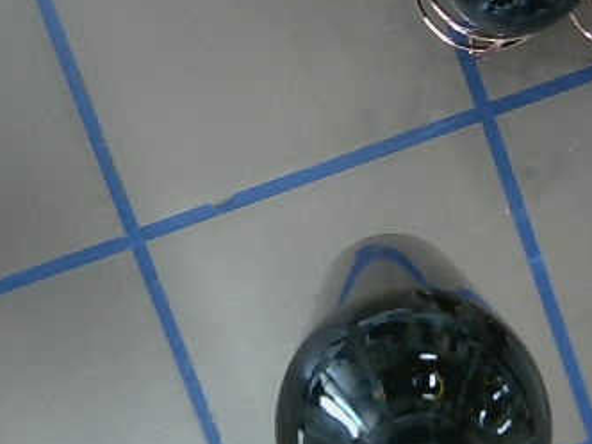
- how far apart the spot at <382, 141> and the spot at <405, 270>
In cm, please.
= 28.8
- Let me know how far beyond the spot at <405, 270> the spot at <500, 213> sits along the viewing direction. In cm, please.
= 27.7
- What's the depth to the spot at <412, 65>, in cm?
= 52.5
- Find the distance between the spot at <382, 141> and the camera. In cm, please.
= 53.3
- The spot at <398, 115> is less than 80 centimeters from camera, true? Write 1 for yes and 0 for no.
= 1
